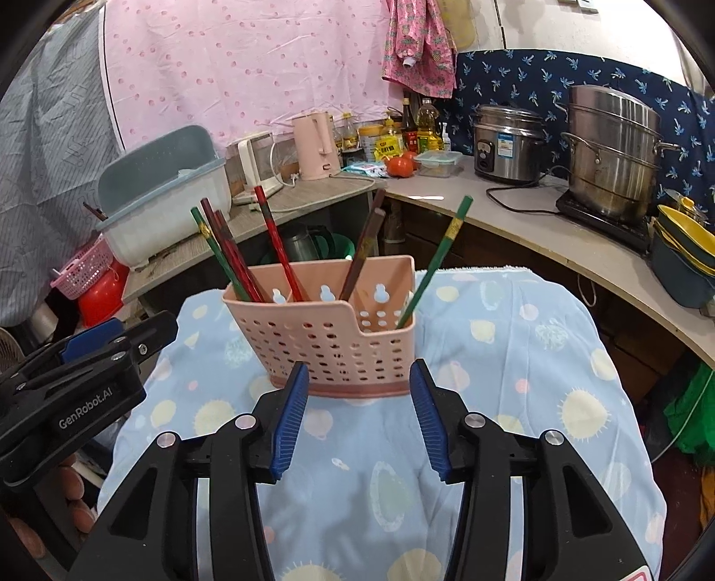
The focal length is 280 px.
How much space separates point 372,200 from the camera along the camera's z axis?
857 millimetres

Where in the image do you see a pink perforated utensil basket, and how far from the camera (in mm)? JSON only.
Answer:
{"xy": [330, 339], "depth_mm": 254}

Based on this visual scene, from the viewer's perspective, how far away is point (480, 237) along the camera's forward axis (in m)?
0.68

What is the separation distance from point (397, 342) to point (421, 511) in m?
0.17

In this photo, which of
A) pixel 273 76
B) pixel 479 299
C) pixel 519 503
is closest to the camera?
pixel 519 503

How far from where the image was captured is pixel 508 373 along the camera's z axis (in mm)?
293

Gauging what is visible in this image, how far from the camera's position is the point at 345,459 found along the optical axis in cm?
25.4

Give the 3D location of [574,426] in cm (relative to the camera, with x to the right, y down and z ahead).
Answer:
(23.9, 13.9, 21.5)

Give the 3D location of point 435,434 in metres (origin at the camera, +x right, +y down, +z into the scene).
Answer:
(0.024, 0.043, 0.079)

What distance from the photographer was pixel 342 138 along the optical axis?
1.01m

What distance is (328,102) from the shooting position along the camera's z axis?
0.91m

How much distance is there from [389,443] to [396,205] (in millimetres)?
841

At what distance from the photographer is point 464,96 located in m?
0.92

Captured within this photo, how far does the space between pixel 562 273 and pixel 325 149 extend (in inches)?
31.57

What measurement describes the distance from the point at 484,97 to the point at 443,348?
112.3cm

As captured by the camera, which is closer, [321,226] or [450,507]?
[450,507]

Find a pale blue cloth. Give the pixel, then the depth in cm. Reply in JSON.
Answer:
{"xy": [513, 357], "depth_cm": 30.4}

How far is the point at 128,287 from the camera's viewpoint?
1.719ft

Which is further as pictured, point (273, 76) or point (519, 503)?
point (273, 76)
